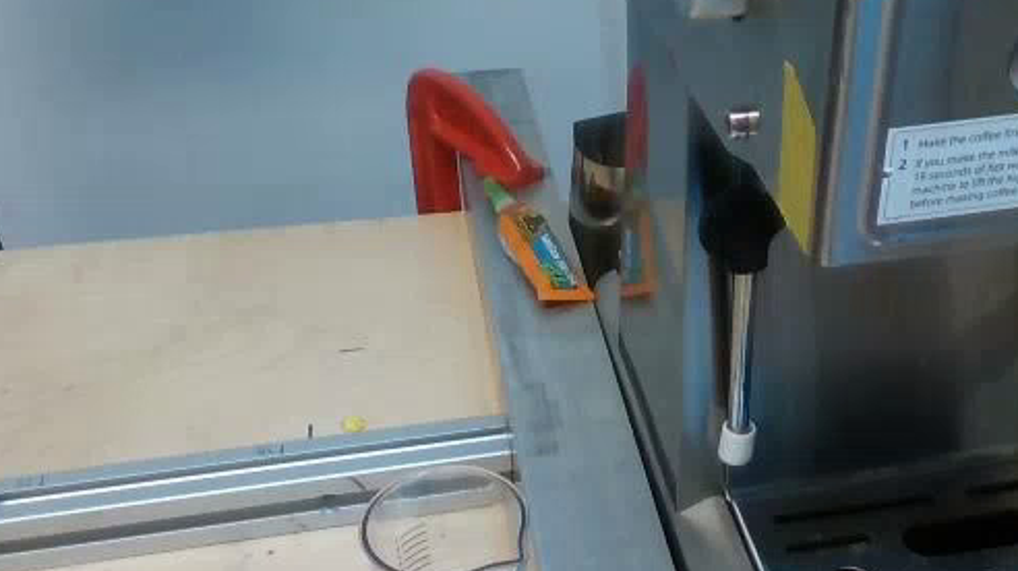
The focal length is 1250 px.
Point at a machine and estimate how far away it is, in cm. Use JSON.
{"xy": [950, 352], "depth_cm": 47.1}
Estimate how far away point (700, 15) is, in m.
0.334
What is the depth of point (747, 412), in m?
0.457
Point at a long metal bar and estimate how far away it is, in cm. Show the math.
Location: (259, 491)
Edge pixels: (225, 453), (238, 539)
Span in pixels = √((238 − 225)² + (539 − 453)²) = 87 px
True span ≈ 3.7 cm
Depth = focal length × true span ÷ span in pixels = 1250 × 3.7 ÷ 87 = 53.2 cm
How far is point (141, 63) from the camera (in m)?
1.157
